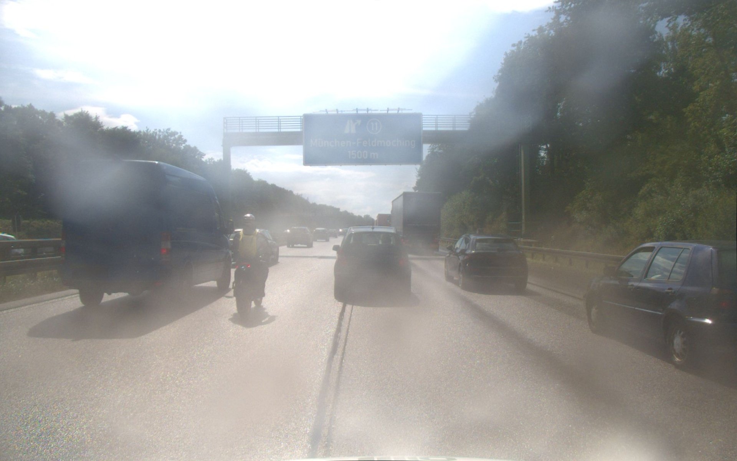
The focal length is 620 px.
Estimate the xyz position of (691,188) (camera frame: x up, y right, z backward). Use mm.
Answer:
(1455, 12722, -24890)

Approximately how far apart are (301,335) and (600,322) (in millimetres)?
4504

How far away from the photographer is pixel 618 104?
46936mm

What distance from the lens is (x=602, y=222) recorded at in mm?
32523

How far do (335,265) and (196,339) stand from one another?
17.1 feet

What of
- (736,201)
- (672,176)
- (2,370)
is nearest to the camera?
(2,370)

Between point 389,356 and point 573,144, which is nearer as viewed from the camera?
point 389,356

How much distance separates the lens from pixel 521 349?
26.2 feet

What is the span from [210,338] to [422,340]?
2.94 metres

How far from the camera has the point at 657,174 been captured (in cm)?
3029

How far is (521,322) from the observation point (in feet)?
34.8

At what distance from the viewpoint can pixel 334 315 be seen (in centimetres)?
1128

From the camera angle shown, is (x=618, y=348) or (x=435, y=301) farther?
(x=435, y=301)

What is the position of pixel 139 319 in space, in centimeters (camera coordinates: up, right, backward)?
(-147, -391, -1030)

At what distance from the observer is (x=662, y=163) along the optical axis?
30.4 m

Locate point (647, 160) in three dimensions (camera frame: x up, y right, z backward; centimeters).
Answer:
(326, 1401, -3180)

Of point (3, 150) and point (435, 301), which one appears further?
point (3, 150)

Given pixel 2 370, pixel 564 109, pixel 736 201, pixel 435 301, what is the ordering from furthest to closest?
pixel 564 109 > pixel 736 201 > pixel 435 301 > pixel 2 370

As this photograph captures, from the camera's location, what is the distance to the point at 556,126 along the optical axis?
49748 mm

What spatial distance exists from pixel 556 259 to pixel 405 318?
1980 cm

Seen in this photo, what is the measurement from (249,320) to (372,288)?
385cm

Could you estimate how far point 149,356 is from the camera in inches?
289

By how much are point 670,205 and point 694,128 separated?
25.0ft
